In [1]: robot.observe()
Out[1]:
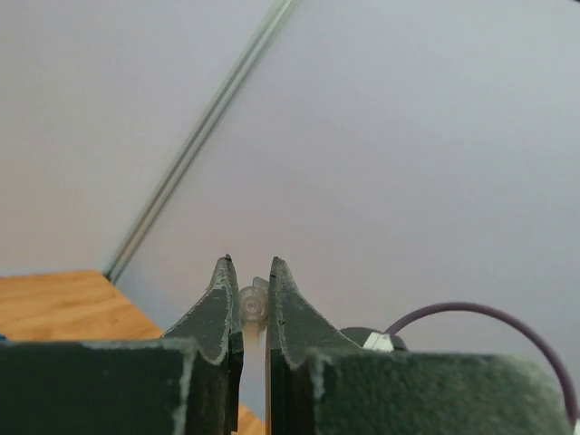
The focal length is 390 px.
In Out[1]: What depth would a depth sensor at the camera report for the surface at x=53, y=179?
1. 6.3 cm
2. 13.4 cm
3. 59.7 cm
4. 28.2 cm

3

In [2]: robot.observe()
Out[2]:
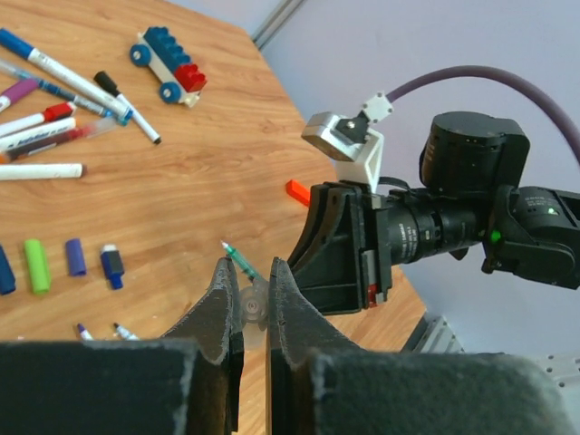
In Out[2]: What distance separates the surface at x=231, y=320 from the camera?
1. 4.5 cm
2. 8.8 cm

2

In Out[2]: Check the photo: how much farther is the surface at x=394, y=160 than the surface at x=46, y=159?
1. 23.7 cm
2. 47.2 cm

2

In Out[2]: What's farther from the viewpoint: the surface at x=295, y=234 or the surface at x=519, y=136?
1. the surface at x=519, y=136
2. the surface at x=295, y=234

2

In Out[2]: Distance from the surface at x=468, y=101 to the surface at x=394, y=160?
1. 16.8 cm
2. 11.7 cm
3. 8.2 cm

1

